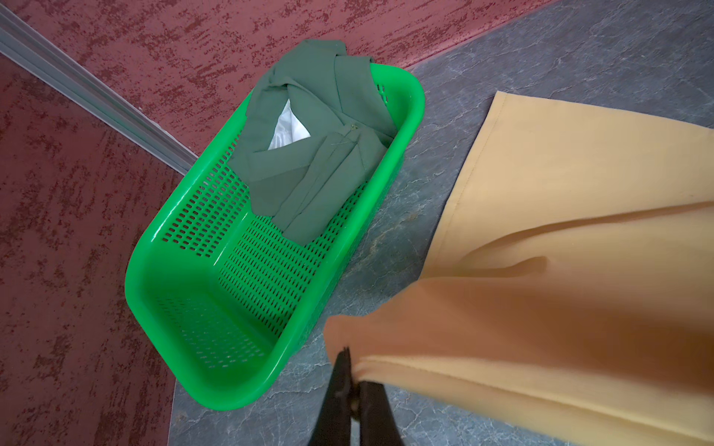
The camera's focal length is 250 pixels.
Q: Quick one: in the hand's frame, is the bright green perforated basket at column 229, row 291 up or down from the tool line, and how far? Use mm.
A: Down 161 mm
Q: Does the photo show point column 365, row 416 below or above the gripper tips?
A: Below
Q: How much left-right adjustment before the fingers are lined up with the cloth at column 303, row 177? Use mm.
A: Left 64 mm
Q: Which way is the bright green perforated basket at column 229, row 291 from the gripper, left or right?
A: Left
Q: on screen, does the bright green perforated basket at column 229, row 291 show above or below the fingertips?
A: Above
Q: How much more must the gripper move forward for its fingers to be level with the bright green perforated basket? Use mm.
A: 219 mm
